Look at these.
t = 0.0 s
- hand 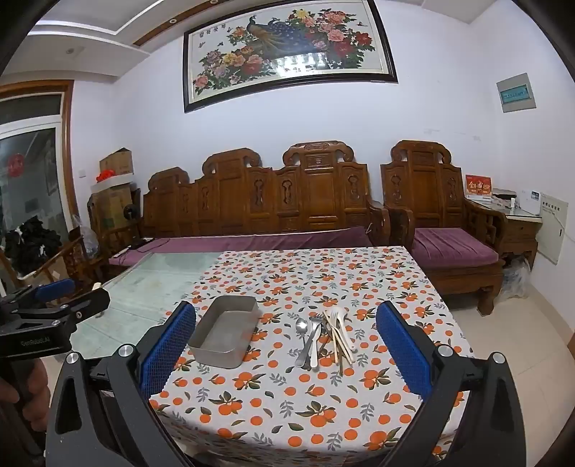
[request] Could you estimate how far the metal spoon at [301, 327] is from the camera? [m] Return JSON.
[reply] {"value_m": 0.51}
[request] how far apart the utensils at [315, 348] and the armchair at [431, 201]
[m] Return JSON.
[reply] {"value_m": 1.49}
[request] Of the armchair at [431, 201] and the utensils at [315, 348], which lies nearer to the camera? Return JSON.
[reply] {"value": "utensils"}
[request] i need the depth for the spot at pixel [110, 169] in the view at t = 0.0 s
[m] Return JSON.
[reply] {"value_m": 1.71}
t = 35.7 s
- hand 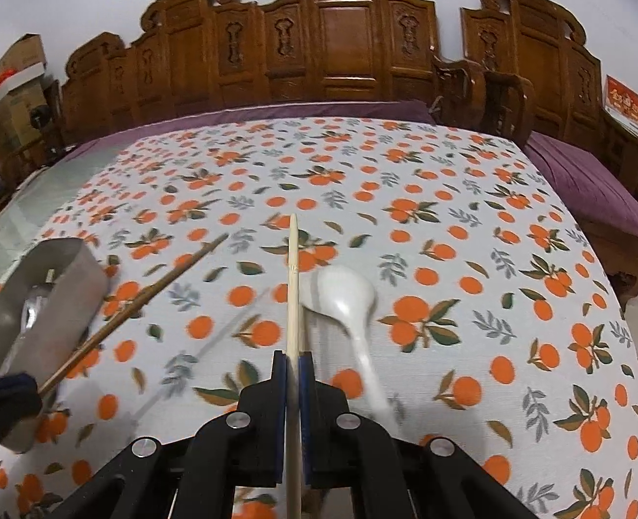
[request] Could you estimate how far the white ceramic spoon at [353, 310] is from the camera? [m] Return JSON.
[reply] {"value_m": 0.20}
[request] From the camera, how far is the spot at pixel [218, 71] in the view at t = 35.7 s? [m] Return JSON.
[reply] {"value_m": 1.08}
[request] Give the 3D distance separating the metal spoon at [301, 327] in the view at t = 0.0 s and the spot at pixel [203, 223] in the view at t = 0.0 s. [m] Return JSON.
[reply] {"value_m": 1.53}
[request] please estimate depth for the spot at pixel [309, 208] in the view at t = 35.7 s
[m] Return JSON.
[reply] {"value_m": 0.31}
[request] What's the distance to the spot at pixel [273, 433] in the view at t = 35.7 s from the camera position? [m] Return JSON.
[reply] {"value_m": 0.07}
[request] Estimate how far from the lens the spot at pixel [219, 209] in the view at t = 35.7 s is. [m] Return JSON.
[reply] {"value_m": 0.33}
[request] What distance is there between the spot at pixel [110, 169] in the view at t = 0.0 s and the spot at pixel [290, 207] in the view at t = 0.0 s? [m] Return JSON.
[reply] {"value_m": 1.96}
